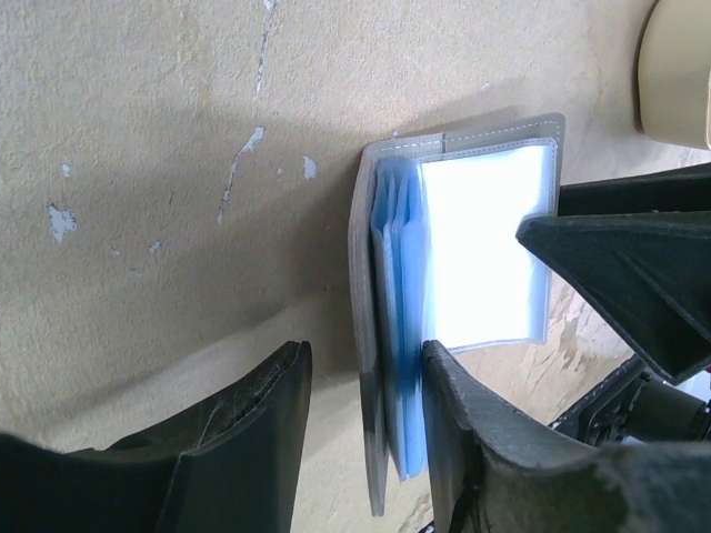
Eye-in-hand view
Depth estimate for point x=82, y=160, please. Reply in plain English.
=> It's 4.6 inches away.
Give me the range from the camera to point x=481, y=364. Reply in plain English.
=> 10.6 inches, roughly.
What depth would a depth sensor at the camera report for point x=661, y=404? Reply in plain English.
=> 16.8 inches.
Work out which of point x=574, y=212 and point x=113, y=310 is closer to the camera. Reply in plain English.
=> That's point x=113, y=310.
Give me the range from the camera to point x=116, y=369. Reply in plain English.
=> It's about 5.5 inches away.
i need the depth for point x=548, y=376
Reply in plain English.
=> Around 13.4 inches.
